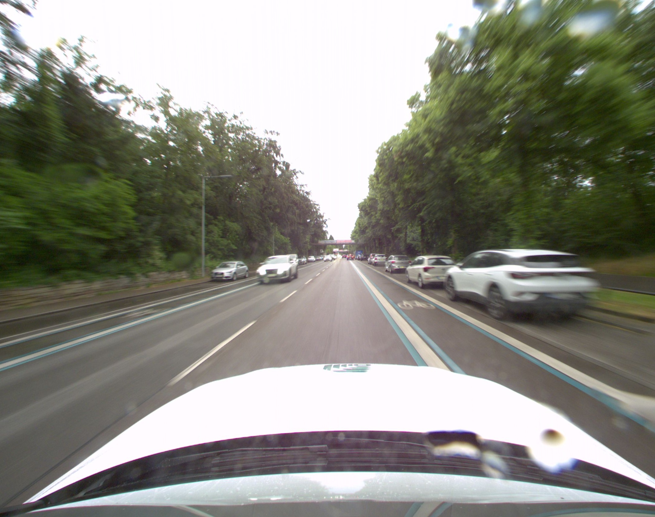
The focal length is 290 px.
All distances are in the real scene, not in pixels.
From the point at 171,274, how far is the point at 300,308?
15.8 metres

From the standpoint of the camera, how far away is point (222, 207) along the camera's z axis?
100 ft

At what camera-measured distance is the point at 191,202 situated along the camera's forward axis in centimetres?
2161

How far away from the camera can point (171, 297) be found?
44.1 feet

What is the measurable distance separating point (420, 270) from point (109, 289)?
50.1 ft

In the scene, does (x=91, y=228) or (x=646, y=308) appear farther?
(x=91, y=228)

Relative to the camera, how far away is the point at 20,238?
11578 millimetres

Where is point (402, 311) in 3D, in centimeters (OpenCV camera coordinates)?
(201, 138, 768)

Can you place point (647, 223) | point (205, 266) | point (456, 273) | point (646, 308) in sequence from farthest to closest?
point (205, 266)
point (647, 223)
point (456, 273)
point (646, 308)

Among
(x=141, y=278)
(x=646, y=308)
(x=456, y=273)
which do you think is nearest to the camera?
(x=646, y=308)

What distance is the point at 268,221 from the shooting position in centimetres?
3540

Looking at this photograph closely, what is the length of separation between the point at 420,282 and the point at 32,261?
16.4 metres

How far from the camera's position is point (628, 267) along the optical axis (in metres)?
11.8

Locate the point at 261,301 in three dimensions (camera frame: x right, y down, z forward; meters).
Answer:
(-2.18, 1.43, 10.06)

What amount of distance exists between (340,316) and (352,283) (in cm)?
806

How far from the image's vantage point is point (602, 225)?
1394 centimetres

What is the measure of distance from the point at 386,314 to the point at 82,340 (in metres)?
6.54

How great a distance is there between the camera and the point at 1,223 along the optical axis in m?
9.45

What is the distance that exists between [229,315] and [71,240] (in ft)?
31.5

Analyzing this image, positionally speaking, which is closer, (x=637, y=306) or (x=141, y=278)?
(x=637, y=306)

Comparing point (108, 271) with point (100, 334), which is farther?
point (108, 271)

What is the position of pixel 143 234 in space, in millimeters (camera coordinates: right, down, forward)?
(-11587, -1528, 19213)

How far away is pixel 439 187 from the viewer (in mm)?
17098
